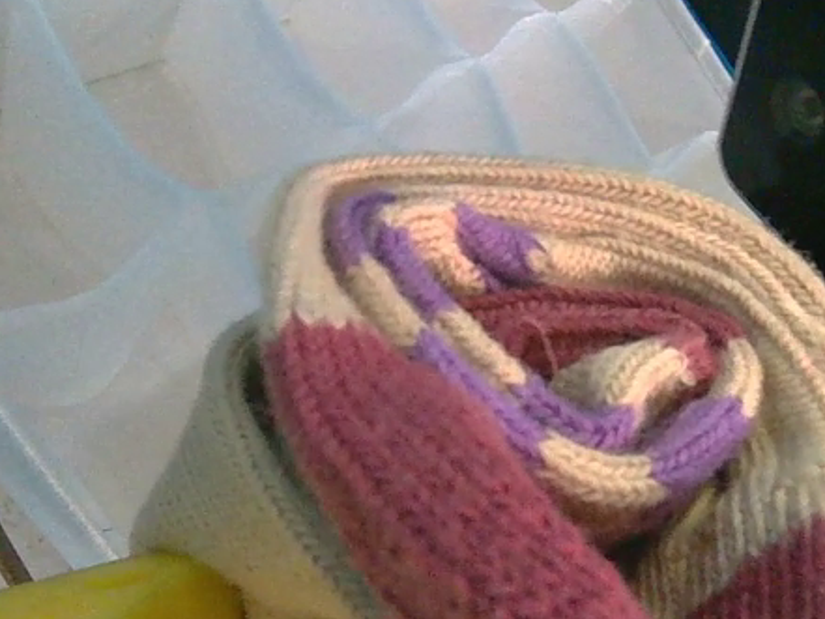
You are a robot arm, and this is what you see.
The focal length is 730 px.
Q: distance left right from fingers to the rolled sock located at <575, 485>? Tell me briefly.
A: Around 4mm to the right.
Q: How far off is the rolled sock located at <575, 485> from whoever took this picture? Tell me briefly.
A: I'd say 58mm.
